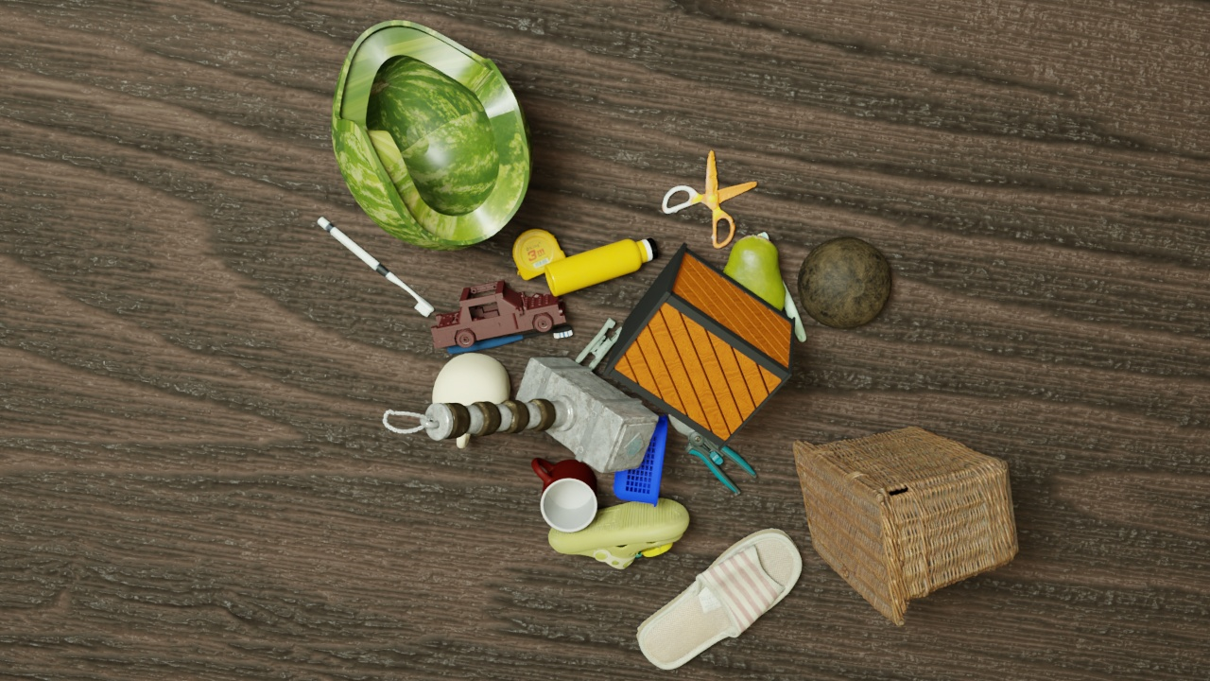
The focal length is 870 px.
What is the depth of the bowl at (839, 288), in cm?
111.8
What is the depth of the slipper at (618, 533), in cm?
116.0
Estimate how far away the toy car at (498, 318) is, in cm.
111.3
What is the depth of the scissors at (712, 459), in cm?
117.5
